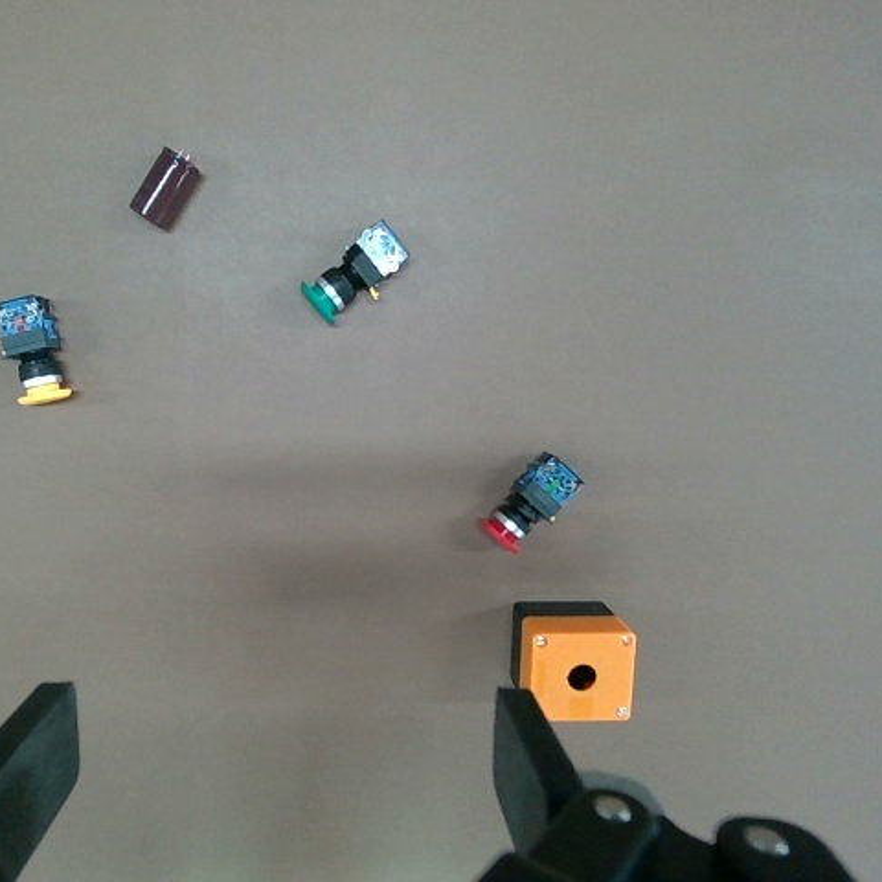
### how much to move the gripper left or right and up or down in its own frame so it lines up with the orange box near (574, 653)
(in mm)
right: 189, down: 137

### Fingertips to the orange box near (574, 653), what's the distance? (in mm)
418

